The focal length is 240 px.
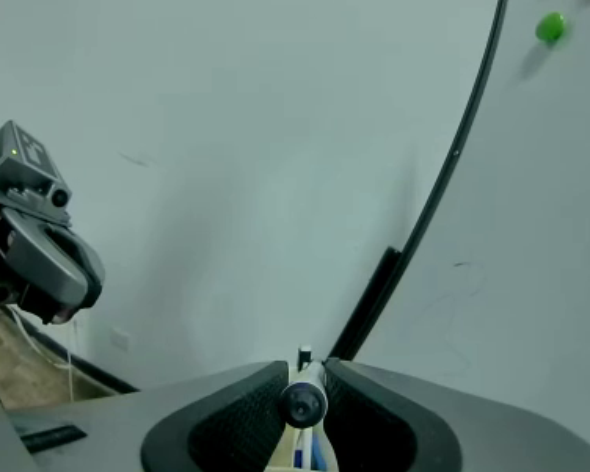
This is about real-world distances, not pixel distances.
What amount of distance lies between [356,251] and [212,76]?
65.7 centimetres

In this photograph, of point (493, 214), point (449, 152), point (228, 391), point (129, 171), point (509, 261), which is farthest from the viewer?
point (129, 171)

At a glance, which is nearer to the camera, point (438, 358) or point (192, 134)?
point (438, 358)

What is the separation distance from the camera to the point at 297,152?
0.627m

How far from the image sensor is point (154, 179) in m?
0.650

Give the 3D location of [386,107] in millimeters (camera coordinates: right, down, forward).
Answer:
(252, -362, 588)

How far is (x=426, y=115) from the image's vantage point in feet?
1.924

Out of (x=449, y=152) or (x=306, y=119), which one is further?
(x=306, y=119)

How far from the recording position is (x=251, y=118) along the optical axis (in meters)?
0.608

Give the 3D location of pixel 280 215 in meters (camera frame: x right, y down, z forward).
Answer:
(-0.042, -0.058, 0.667)

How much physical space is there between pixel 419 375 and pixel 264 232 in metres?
0.579

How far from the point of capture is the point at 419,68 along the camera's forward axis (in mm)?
554

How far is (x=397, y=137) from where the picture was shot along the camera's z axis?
0.606 m

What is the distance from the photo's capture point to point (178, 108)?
0.603 m

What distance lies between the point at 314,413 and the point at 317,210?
59.2 cm

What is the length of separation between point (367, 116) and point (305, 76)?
205mm

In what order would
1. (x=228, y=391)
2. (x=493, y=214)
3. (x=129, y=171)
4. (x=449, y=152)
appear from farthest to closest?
(x=129, y=171)
(x=449, y=152)
(x=493, y=214)
(x=228, y=391)

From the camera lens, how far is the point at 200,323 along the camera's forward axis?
2.484 ft

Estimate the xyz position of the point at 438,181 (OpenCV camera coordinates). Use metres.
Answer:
(0.144, -0.056, 0.211)

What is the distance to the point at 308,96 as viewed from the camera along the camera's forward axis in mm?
590

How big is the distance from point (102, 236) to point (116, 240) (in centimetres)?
6.3

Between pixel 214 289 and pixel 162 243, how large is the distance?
217mm

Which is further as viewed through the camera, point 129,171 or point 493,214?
point 129,171
